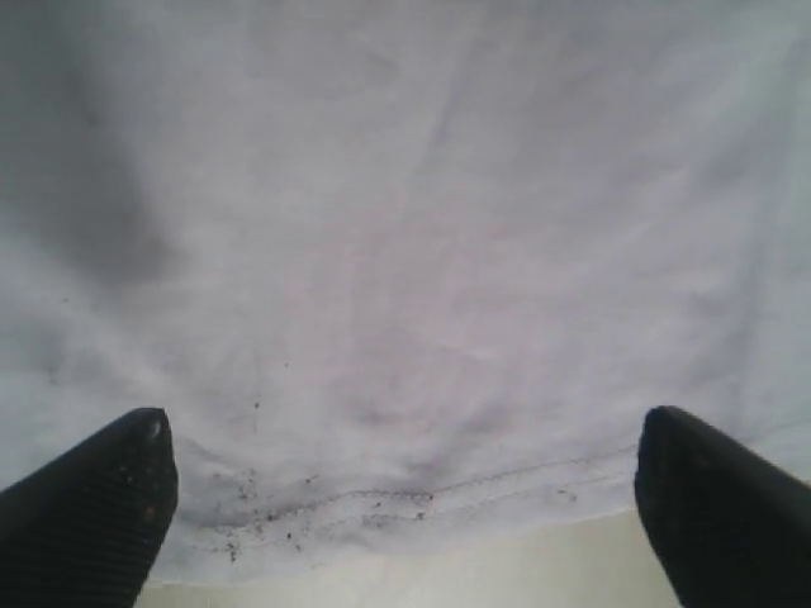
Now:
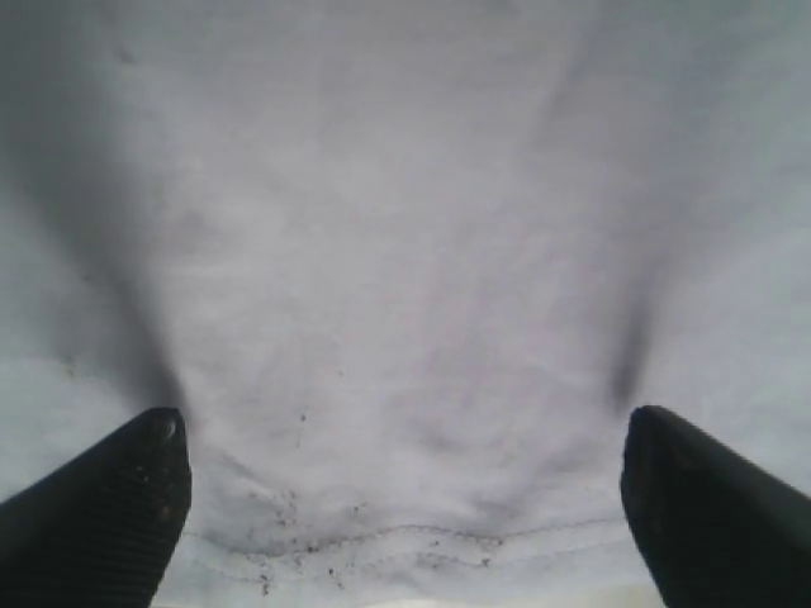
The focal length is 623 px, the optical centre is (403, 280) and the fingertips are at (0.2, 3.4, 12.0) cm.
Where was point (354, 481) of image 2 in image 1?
[304, 457]
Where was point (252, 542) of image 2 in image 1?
[220, 515]
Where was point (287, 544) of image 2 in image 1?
[249, 514]
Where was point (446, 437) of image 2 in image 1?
[379, 412]
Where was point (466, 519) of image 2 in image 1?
[401, 481]
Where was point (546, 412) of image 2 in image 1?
[459, 382]
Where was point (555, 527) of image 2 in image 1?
[476, 481]
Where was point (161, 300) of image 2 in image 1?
[131, 314]
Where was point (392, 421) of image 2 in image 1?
[333, 402]
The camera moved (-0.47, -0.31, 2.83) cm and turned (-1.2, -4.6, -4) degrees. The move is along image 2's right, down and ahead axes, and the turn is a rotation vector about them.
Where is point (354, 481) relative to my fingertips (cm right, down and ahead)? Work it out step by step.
Same point in image 1: (304, 457)
Lens distortion: small
With the camera's turn undone = (304, 457) rotated by (1.2, 4.6, 4) degrees = (344, 436)
Shift in y = 436 - 481 = -45 px
Pixels from centre = 436 - 280 = 156 px
Depth = (focal length × move down - pixels from centre × move ahead) / shift = (623 × (-0.31) - 156 × 2.83) / (-45) = (-193.13 - 441.48) / (-45) = -634.61 / (-45) = 14.1 cm
Right of the camera = (x - centre x) × depth / focal length = (354 - 403) × 14.1 / 623 = -1.1 cm
Down from the camera = (y - centre y) × depth / focal length = (481 - 280) × 14.1 / 623 = 4.5 cm
From the fingertips = (right, down, depth) - fingertips = (-1.1, 4.5, 14.1) - (0.2, 3.4, 12.0) = (-1.3, 1.1, 2.1) cm
If I closed now, would that point be between the fingertips? no
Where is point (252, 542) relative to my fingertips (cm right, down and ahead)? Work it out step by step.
Same point in image 1: (220, 515)
Lens distortion: small
With the camera's turn undone = (220, 515) rotated by (1.2, 4.6, 4) degrees = (259, 484)
Shift in y = 484 - 542 = -58 px
Pixels from centre = 484 - 280 = 204 px
Depth = (focal length × move down - pixels from centre × move ahead) / shift = (623 × (-0.31) - 204 × 2.83) / (-58) = (-193.13 - 577.32) / (-58) = -770.45 / (-58) = 13.3 cm
Right of the camera = (x - centre x) × depth / focal length = (252 - 403) × 13.3 / 623 = -3.2 cm
Down from the camera = (y - centre y) × depth / focal length = (542 - 280) × 13.3 / 623 = 5.6 cm
From the fingertips = (right, down, depth) - fingertips = (-3.2, 5.6, 13.3) - (0.2, 3.4, 12.0) = (-3.4, 2.2, 1.3) cm
If I closed now, would that point be between the fingertips? no
